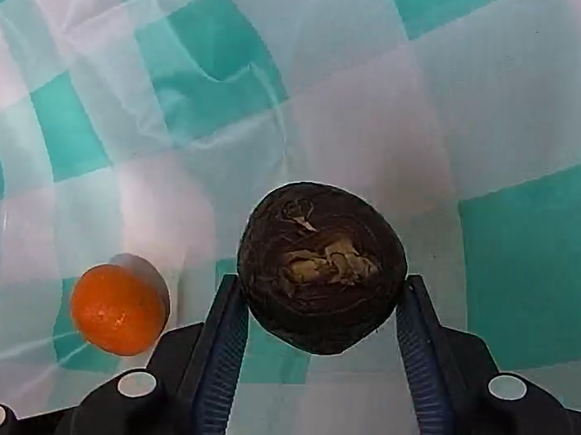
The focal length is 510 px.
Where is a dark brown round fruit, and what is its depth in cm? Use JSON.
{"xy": [320, 265], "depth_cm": 11.0}
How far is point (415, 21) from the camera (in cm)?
17.2
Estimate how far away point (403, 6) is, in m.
0.174
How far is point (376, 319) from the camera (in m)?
0.113
